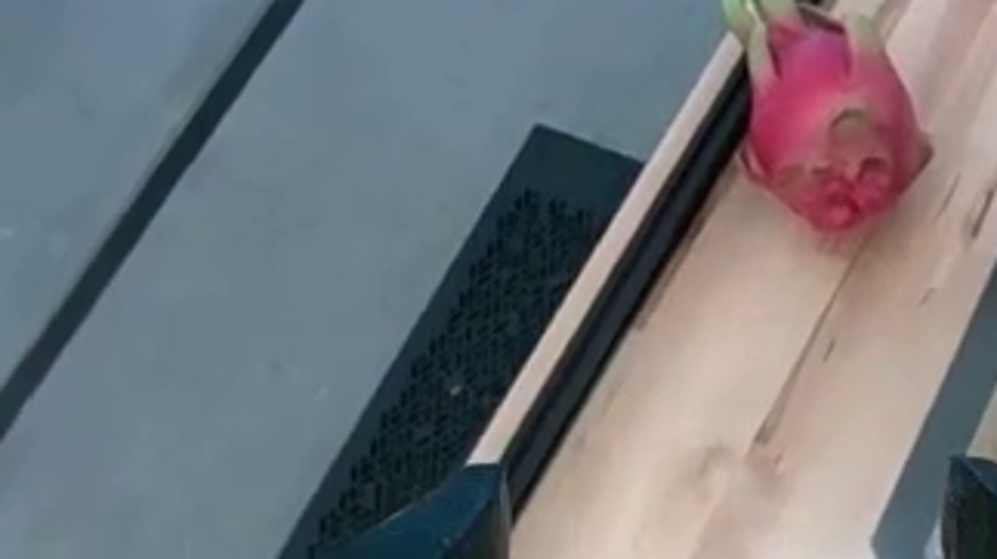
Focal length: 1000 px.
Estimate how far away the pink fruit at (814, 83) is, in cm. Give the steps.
Actual span ~ 7.3 cm
Edge pixels: (752, 115), (881, 50)
Apparent span = sqrt((881 - 752)**2 + (115 - 50)**2) = 144 px
Distance = focal length * actual span / apparent span = 1000 * 7.3 / 144 = 50.7 cm
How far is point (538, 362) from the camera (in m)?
0.587
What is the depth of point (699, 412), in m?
0.556
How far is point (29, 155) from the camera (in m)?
2.114
